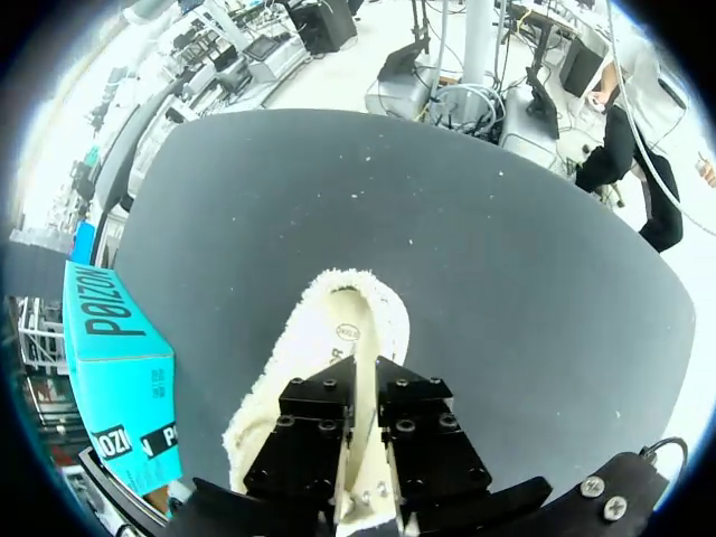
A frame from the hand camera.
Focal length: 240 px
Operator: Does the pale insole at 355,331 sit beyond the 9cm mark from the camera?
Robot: yep
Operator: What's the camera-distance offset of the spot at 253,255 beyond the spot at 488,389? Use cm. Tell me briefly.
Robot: 6.2cm.
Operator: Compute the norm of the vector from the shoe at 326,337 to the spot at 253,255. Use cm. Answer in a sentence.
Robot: It's about 12.3cm.
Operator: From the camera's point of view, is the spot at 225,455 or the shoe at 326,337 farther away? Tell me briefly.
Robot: The spot at 225,455, by depth.
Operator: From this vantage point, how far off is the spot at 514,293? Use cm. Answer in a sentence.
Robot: The spot at 514,293 sits about 16.1cm away.
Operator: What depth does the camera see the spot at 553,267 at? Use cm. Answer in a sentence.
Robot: It's roughly 15.5cm from the lens.
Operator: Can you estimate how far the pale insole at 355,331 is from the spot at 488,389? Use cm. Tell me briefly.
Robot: 11.8cm
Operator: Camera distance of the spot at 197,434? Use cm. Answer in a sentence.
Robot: That's 20.7cm.
